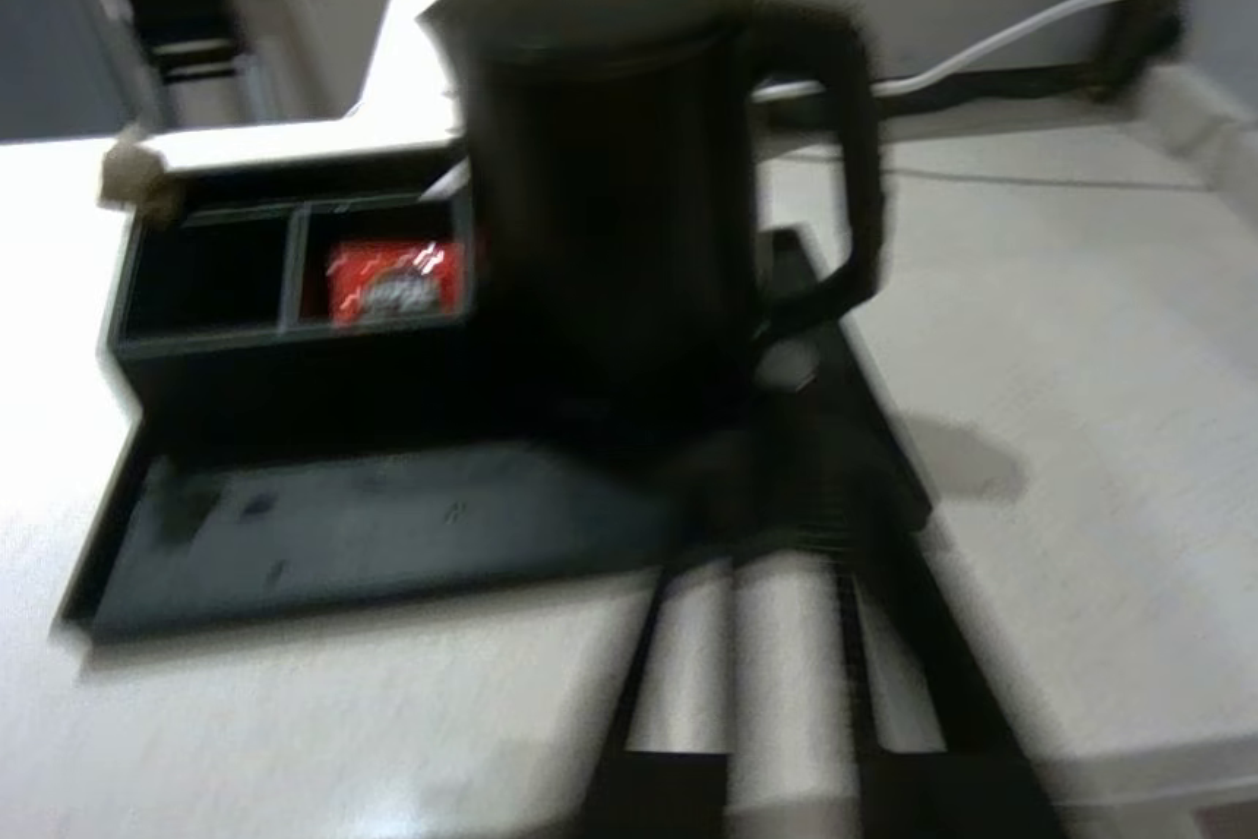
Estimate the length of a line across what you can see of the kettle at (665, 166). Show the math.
True span ≈ 16.0 cm
Edges: (472, 207), (877, 122)
Apparent span = sqrt((877 - 472)^2 + (207 - 122)^2) = 414 px
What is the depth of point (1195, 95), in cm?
64.0
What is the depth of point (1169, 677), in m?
0.35
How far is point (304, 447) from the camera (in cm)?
43.4
